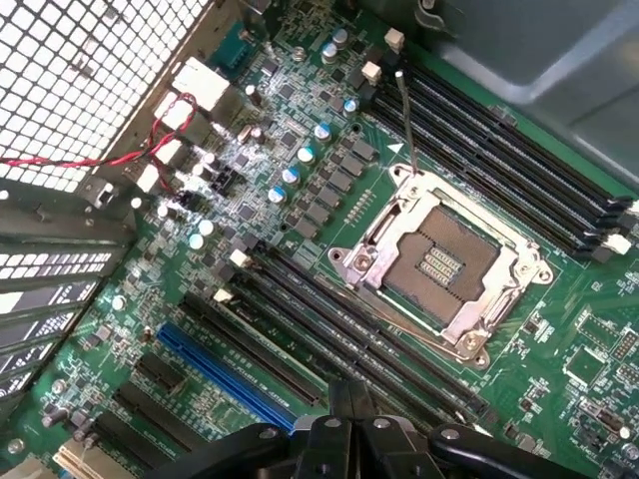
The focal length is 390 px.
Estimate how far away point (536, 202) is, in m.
0.203
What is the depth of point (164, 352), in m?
0.218
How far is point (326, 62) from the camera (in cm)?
21.5
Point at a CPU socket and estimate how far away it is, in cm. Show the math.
Pixel: (435, 253)
Opposite edges: (375, 219), (505, 316)
Size in the image = √((505 − 375)² + (316 − 219)²) = 162 px
Physical size ≈ 8.4 cm
Distance from the camera = focal length × physical size ÷ size in the image = 390 × 8.4 ÷ 162 = 20.2 cm
